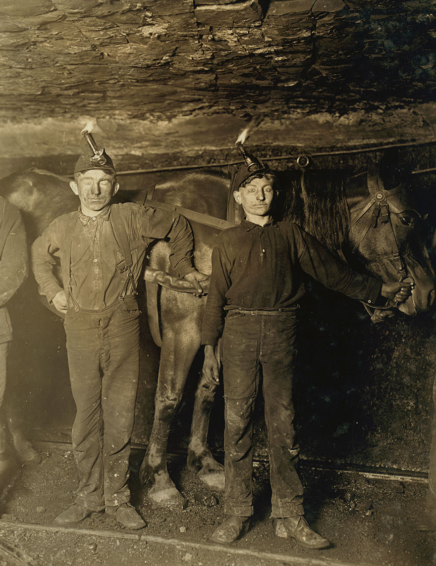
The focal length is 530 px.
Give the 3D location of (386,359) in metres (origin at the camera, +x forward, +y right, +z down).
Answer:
(4.37, 1.38, 0.63)

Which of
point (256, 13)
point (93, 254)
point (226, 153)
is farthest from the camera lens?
point (226, 153)

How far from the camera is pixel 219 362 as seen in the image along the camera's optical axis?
385 cm

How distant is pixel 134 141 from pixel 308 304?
2.17 metres

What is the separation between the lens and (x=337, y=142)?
4.51 meters

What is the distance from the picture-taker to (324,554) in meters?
3.37

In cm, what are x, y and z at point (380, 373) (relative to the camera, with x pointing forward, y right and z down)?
(436, 133, 74)

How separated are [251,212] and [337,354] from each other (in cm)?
163

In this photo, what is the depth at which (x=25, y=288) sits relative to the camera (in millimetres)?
4496

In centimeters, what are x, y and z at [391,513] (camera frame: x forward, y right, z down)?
(381, 124, 165)

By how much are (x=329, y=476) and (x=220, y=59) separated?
3.25m

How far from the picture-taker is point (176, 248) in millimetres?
3854

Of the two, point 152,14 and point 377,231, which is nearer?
point 152,14

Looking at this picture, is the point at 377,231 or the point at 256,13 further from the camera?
the point at 377,231

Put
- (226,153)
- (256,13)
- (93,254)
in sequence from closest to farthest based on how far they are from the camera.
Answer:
(256,13), (93,254), (226,153)

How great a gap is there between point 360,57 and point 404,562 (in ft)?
10.6

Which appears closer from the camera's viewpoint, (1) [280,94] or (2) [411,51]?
(2) [411,51]

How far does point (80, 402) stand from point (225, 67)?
2.53 meters

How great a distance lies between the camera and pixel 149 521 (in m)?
3.73

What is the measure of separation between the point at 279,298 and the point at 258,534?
1.59m

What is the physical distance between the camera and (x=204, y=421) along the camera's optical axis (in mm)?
4230

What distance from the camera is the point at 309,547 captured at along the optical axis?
3371 mm

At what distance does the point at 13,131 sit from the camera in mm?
4859
